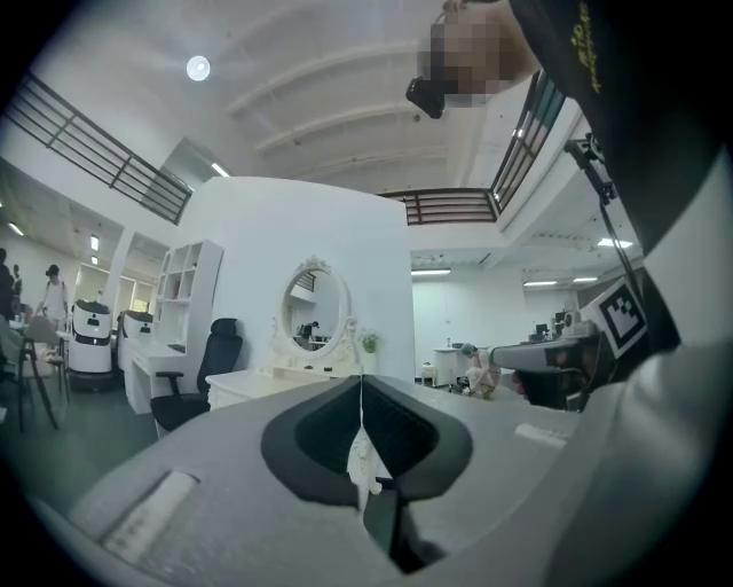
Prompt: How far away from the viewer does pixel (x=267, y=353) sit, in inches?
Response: 47.3 inches

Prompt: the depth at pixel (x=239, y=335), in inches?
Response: 51.3 inches

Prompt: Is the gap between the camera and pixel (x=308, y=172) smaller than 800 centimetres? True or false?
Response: true

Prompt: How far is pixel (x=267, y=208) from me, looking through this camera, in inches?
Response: 63.8 inches

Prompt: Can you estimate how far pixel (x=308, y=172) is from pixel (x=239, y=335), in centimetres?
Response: 586.6 centimetres

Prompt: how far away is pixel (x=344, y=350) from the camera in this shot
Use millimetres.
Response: 1053 millimetres

